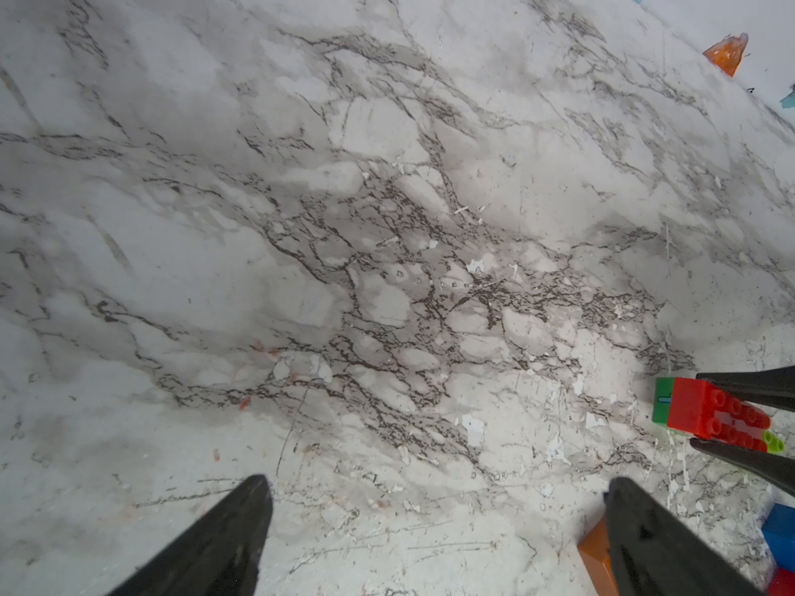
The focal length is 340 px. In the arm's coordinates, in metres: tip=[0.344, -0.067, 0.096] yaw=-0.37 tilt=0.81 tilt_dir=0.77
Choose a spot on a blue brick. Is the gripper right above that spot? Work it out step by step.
Blue brick: at (790, 530)
Where the gripper would land: (364, 444)
Offset right in the picture ~ 0.322 m
Offset up in the picture ~ -0.075 m
Picture right, in the arm's axes = (cos(yaw), sin(yaw)) = (cos(-0.37), sin(-0.37)) = (0.932, -0.362)
Picture up, in the arm's axes = (-sin(yaw), cos(yaw)) = (0.362, 0.932)
Move = offset right * picture right + offset up * picture up = 0.322 * (0.932, -0.362) + (-0.075) * (0.362, 0.932) = (0.273, -0.186) m
Goal = tip + move = (0.344, -0.067) + (0.273, -0.186) = (0.617, -0.253) m
Length of the move = sqrt(0.273**2 + (-0.186)**2) = 0.330 m
Lined up (within 0.02 m)? 0.330 >= 0.02, so no
